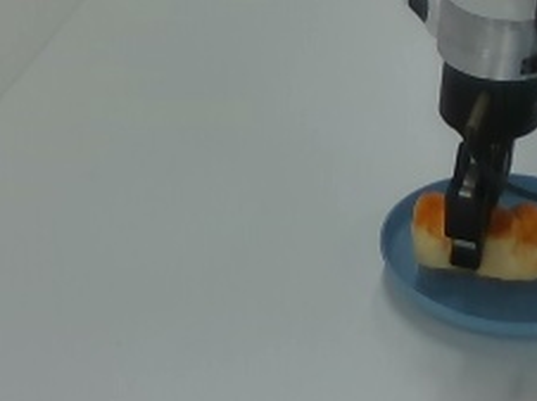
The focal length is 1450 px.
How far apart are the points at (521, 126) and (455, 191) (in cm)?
6.3
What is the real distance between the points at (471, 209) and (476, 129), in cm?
5.7
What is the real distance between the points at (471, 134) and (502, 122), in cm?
2.3
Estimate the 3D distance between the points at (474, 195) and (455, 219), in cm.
3.0
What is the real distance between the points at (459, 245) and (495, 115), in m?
0.12
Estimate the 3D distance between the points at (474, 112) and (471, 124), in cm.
1.0
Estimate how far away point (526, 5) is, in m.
0.94
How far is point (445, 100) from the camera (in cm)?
102.2
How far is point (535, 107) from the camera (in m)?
1.00
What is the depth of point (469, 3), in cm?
95.3
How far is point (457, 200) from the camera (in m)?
1.02
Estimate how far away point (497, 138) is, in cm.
100.9
